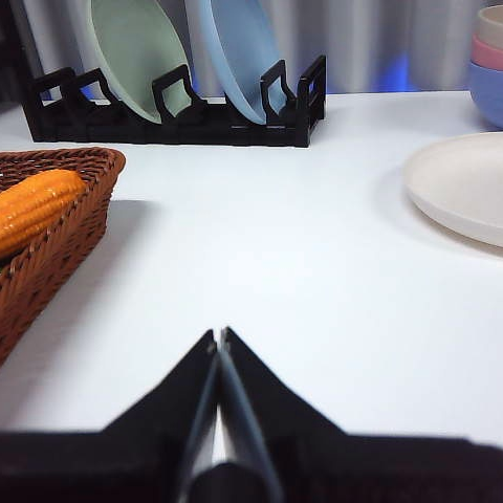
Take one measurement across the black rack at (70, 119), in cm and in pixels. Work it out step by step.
True span ~ 40.2 cm
Edges: (26, 115), (325, 100)
Span in the image = sqrt((325 - 26)**2 + (115 - 100)**2) = 299 px
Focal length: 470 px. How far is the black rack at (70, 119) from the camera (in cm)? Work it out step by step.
Distance from the camera = focal length * true span / span in the image = 470 * 40.2 / 299 = 63.2 cm
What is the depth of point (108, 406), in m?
0.250
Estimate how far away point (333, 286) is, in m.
0.316
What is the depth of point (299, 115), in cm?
53.1
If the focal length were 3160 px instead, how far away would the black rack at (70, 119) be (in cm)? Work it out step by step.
Distance from the camera = focal length * true span / span in the image = 3160 * 40.2 / 299 = 424.9 cm
